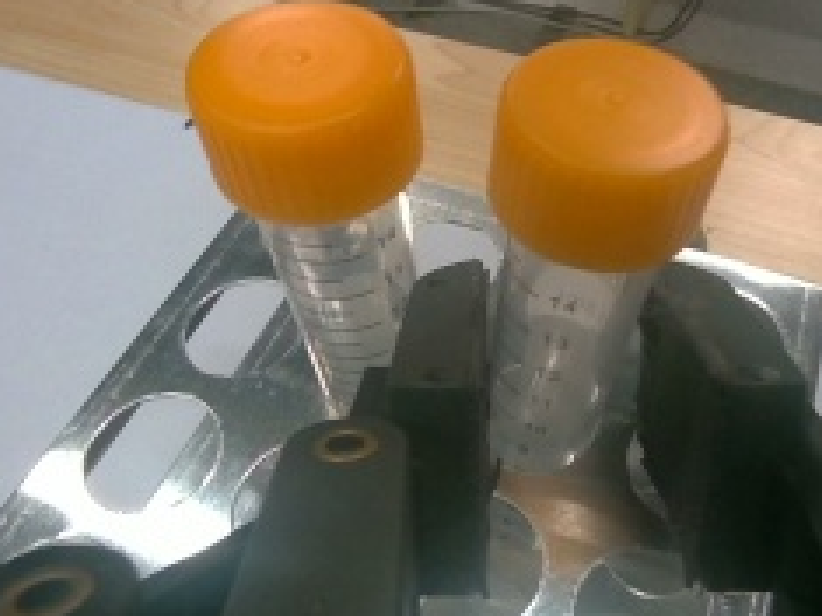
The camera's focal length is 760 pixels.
The width of the orange cap located at column 302, row 96 is 1.9 cm.
